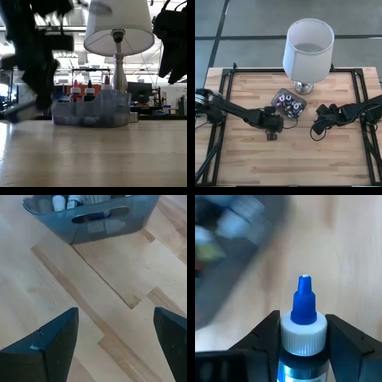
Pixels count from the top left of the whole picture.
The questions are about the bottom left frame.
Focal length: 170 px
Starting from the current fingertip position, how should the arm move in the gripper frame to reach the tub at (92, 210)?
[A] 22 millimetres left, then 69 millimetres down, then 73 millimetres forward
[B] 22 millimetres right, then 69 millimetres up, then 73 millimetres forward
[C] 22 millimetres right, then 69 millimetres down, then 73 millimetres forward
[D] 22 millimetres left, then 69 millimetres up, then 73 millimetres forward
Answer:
D
